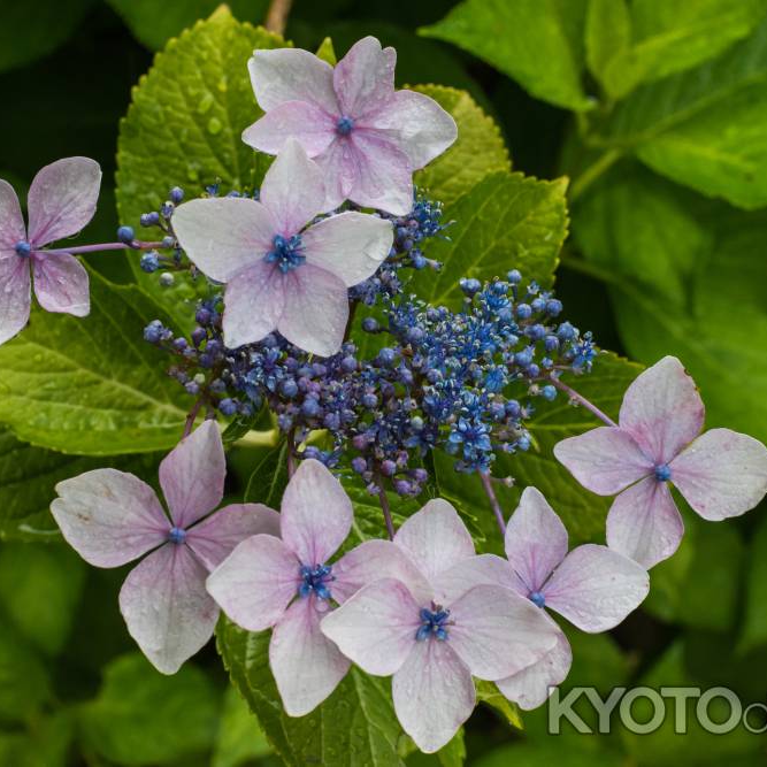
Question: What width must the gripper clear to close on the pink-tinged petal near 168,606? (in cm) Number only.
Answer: 1.7

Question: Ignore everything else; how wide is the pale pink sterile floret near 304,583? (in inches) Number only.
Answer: 1.7

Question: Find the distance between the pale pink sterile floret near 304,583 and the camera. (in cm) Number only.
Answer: 27.3

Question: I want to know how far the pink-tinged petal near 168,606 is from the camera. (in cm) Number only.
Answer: 28.1

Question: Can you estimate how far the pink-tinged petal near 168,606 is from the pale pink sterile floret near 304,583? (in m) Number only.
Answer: 0.027

